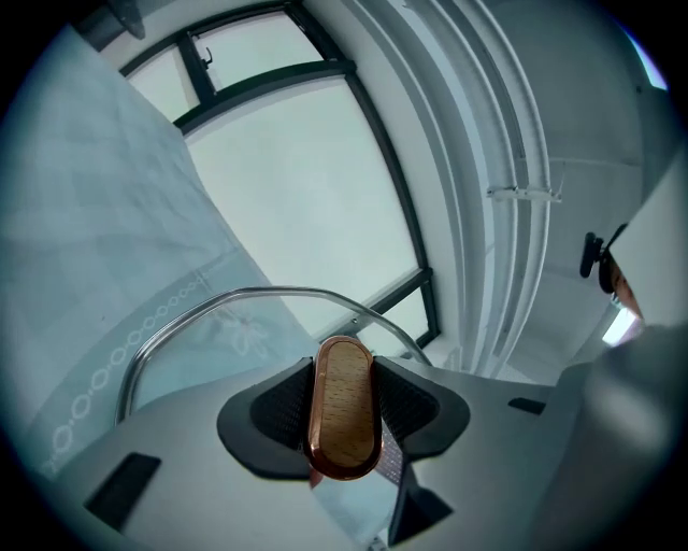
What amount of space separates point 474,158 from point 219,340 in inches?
52.36

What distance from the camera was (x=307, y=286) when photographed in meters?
1.075

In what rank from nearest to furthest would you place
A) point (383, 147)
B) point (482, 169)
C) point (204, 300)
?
1. point (204, 300)
2. point (482, 169)
3. point (383, 147)

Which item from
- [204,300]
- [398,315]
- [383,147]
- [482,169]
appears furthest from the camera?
[398,315]

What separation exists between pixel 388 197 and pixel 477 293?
1145mm

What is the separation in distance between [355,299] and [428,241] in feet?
2.404

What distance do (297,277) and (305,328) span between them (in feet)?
1.344

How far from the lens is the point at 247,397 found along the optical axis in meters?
0.049

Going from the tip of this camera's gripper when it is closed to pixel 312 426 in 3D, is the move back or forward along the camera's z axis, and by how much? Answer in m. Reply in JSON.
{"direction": "back", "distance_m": 0.047}

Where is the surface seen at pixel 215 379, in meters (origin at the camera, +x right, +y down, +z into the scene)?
(-0.156, 0.124, 0.149)

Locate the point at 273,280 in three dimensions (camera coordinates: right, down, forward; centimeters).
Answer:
(-44.2, 1.9, 98.2)

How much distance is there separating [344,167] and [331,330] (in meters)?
1.154

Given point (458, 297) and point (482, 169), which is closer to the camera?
point (482, 169)

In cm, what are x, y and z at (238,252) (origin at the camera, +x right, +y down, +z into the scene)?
(-36.1, -8.5, 49.9)

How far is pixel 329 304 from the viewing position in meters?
1.174

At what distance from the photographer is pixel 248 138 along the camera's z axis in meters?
0.674

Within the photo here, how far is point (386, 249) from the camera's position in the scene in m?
1.205

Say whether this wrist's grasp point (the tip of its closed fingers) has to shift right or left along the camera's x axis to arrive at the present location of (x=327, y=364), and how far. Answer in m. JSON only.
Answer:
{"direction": "left", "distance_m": 0.018}

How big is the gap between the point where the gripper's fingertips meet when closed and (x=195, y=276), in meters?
0.296

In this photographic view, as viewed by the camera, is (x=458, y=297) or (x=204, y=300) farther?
(x=458, y=297)

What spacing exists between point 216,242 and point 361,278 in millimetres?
966

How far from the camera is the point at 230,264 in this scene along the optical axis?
15.54 inches

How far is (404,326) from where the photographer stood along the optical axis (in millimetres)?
1538

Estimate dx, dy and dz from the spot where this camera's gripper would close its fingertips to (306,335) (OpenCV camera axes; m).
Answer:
(-0.177, 0.211, 0.604)

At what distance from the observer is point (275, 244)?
0.923m

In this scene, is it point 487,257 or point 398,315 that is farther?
point 398,315

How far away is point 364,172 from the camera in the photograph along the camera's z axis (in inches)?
38.19
